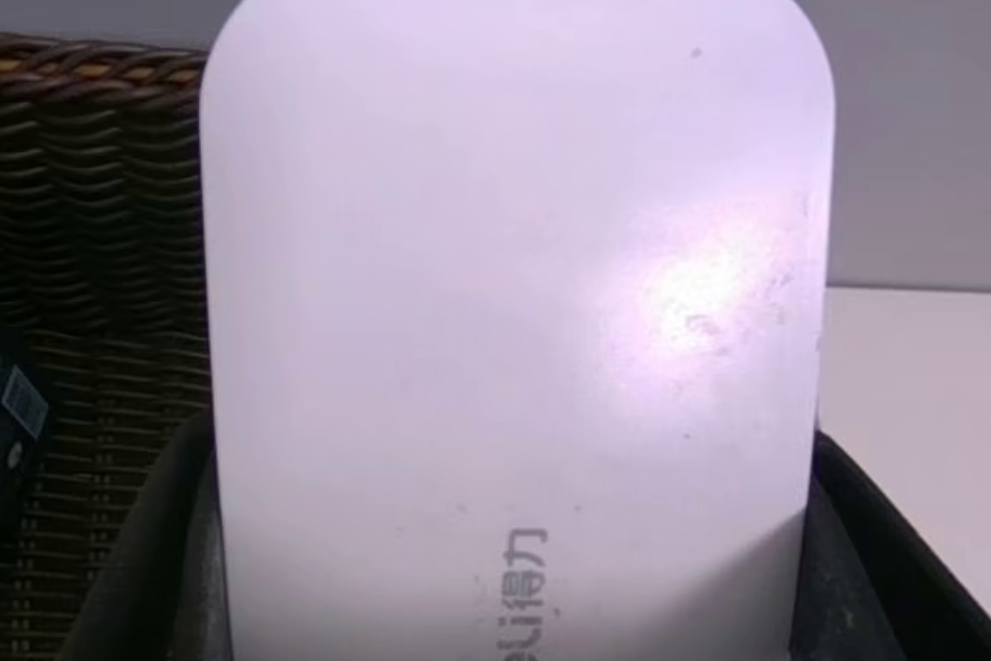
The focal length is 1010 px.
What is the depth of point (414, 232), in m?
0.106
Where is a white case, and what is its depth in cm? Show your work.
Pixel: (515, 126)
Endpoints: (219, 474), (806, 477)
Size in the image = √((806 − 219)² + (477 − 474)²) = 587 px
Physical size ≈ 6.6 cm
Depth = focal length × physical size ÷ size in the image = 1010 × 6.6 ÷ 587 = 11.4 cm
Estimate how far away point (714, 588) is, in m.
0.116
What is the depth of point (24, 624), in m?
0.288
